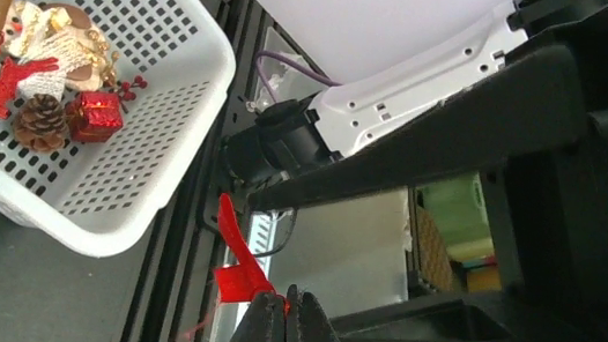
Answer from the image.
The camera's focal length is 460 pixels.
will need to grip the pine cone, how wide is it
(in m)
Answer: 0.039
